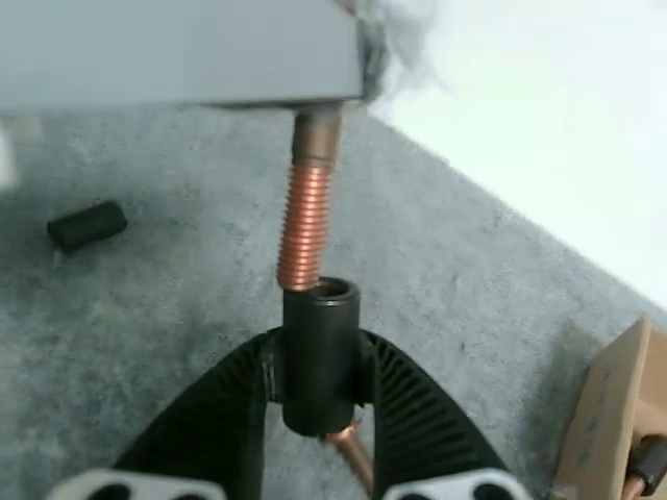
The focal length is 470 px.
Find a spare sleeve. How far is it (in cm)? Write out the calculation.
Location: (89, 225)
Edges: (80, 210), (93, 242)
Size in pixels = sqrt((93 - 80)**2 + (242 - 210)**2) = 35 px
Actual size ~ 1.8 cm
Distance = focal length * actual size / size in pixels = 470 * 1.8 / 35 = 24.2 cm
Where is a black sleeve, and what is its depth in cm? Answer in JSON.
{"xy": [321, 349], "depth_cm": 11.2}
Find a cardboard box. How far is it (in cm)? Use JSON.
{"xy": [615, 418], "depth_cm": 22.6}
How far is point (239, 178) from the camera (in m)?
0.33
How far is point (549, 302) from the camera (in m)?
0.35
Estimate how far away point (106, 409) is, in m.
0.19
